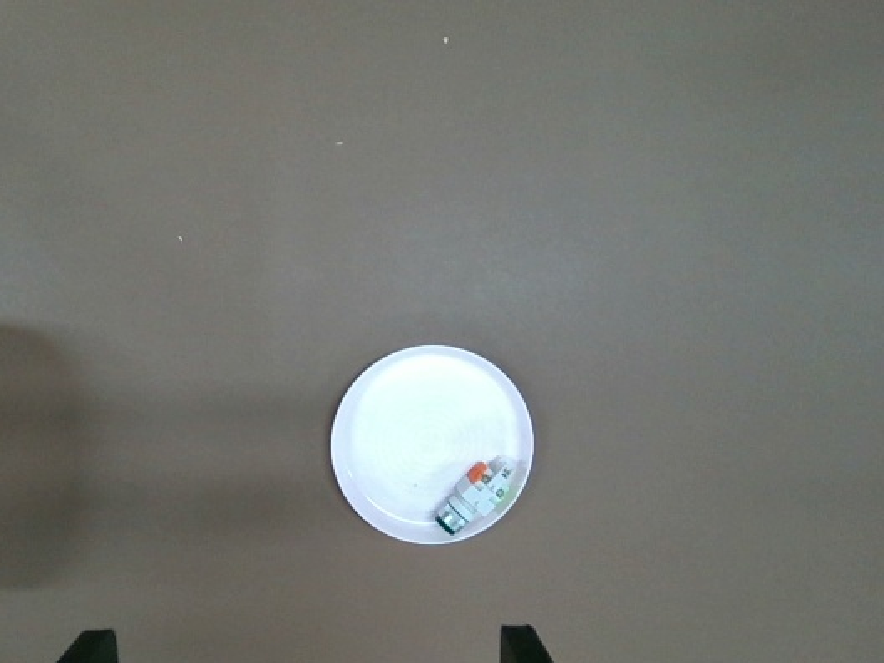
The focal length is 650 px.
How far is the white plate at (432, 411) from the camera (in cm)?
59.8
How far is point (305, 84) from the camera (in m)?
0.575
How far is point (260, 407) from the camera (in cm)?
60.9
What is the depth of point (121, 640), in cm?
63.7
